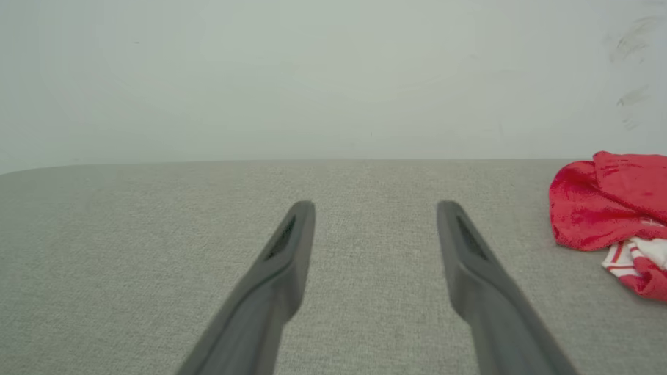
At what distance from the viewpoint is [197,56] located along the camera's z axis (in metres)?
0.681

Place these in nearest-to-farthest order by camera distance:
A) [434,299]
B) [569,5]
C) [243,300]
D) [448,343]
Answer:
1. [243,300]
2. [448,343]
3. [434,299]
4. [569,5]

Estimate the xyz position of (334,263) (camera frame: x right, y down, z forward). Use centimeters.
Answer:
(0.1, 6.1, 29.1)

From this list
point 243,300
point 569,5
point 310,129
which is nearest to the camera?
point 243,300

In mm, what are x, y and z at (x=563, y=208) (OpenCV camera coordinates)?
(201, 18, 294)

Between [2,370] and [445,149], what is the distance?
0.615 m

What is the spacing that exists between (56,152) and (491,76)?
0.948m

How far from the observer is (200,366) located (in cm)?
6.6

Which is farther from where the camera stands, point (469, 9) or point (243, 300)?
point (469, 9)

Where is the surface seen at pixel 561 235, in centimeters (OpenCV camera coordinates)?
(18.5, 3.9, 27.3)

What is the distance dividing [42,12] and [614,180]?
96.2 centimetres

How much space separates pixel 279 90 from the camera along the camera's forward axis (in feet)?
2.207

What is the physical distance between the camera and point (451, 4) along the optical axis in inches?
21.30

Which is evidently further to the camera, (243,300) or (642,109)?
(642,109)

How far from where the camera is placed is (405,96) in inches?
24.44

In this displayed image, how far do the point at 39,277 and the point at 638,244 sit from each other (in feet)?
1.611

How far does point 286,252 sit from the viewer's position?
8.9 centimetres

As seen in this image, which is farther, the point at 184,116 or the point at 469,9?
the point at 184,116

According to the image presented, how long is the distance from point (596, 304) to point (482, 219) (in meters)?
0.115

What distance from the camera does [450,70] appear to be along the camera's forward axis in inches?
23.03

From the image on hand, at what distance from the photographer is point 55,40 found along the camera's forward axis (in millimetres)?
739

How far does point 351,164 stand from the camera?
472mm

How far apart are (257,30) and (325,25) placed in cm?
11.9
